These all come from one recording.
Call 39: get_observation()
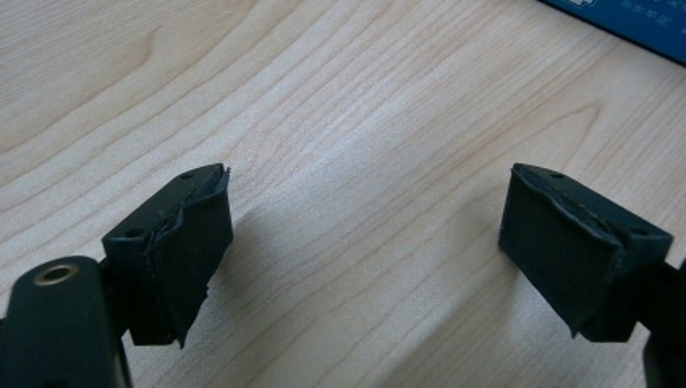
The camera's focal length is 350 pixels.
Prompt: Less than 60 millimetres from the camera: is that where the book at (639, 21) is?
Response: nope

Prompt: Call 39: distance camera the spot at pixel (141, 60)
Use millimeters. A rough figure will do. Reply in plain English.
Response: Along the camera's viewing axis, the spot at pixel (141, 60) is 128 millimetres out.

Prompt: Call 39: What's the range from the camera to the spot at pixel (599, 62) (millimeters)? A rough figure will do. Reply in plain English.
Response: The camera sees the spot at pixel (599, 62) at a depth of 130 millimetres.

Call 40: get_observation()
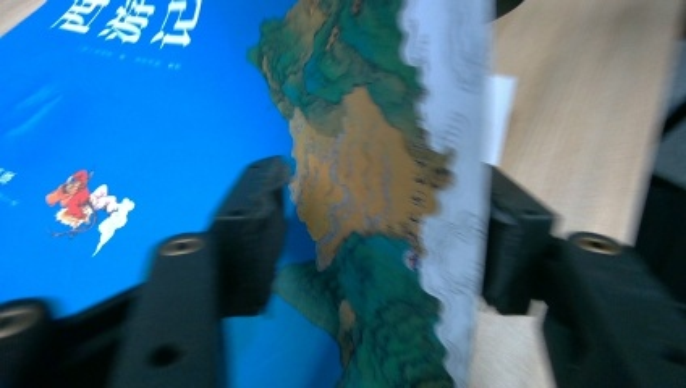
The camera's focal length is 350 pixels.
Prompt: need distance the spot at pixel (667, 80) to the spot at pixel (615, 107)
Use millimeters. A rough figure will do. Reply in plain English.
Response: The vector from the spot at pixel (667, 80) to the spot at pixel (615, 107) has a length of 35 millimetres.

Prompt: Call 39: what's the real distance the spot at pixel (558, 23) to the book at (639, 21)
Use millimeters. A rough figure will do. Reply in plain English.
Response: Between the spot at pixel (558, 23) and the book at (639, 21), the distance is 25 millimetres.

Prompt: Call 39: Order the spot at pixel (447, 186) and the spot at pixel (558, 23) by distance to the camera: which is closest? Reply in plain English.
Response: Checking the spot at pixel (447, 186) against the spot at pixel (558, 23), the one with less depth is the spot at pixel (447, 186).

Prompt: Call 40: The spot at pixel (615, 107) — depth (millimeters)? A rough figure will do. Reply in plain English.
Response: The picture puts the spot at pixel (615, 107) at a depth of 166 millimetres.

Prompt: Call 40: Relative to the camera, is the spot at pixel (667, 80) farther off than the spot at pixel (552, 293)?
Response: yep

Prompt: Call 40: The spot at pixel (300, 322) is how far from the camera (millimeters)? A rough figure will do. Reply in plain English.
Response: As far as I can tell, the spot at pixel (300, 322) is 119 millimetres from the camera.

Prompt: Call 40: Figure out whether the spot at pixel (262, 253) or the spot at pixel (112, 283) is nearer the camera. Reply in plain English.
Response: Between the spot at pixel (112, 283) and the spot at pixel (262, 253), the one closer to the camera is the spot at pixel (262, 253).

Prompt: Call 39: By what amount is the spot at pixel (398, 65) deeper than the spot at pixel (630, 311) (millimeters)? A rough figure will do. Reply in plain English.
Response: Subtracting the depth of the spot at pixel (630, 311) from that of the spot at pixel (398, 65) gives 64 millimetres.

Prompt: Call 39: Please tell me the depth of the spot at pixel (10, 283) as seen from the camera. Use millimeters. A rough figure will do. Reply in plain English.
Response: The camera sees the spot at pixel (10, 283) at a depth of 95 millimetres.

